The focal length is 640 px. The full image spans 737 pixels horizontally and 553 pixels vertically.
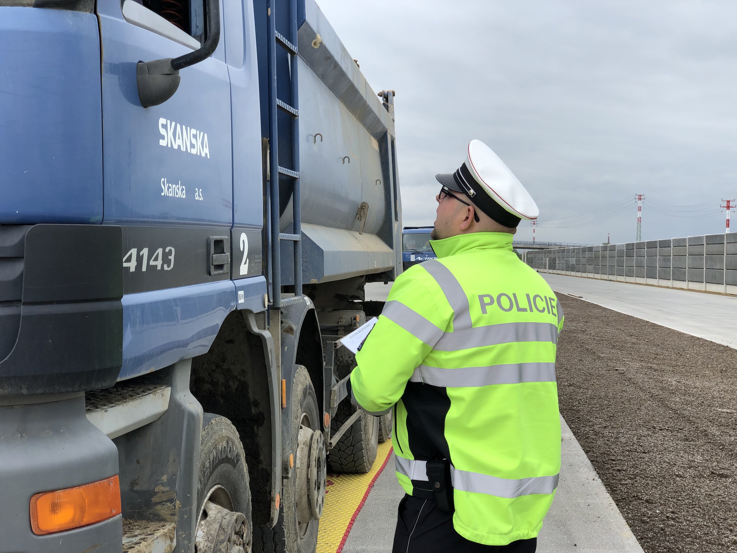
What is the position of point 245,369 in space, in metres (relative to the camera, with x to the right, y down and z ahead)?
(-0.53, 0.40, 2.75)

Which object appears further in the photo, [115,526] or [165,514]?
[165,514]

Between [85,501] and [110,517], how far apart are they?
8 cm

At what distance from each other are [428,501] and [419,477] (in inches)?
3.2

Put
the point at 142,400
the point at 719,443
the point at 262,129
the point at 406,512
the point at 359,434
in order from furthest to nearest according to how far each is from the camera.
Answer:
the point at 719,443 → the point at 359,434 → the point at 262,129 → the point at 406,512 → the point at 142,400

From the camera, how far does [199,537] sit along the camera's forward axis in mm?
2078

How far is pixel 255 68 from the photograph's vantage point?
2771mm

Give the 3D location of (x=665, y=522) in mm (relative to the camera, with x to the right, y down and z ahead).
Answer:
(2068, 1709, 4453)

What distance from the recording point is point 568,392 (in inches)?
339

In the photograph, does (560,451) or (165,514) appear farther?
(560,451)

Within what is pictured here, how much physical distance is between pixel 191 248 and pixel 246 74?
3.12 feet

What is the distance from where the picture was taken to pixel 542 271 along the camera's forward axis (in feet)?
232

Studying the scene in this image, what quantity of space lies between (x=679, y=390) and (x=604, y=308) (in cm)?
1149

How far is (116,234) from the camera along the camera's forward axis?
151cm

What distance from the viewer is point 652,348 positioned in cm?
1195

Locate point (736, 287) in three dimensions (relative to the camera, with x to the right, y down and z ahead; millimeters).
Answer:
(14063, 408, 24469)

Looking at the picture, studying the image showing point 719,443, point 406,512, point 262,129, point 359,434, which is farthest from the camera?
point 719,443

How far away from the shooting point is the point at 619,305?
21.0 metres

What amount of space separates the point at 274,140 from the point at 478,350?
1575mm

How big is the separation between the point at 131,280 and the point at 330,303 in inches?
154

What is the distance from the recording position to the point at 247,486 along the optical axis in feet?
8.27

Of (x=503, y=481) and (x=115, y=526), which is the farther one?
(x=503, y=481)

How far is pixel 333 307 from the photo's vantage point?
5672 mm
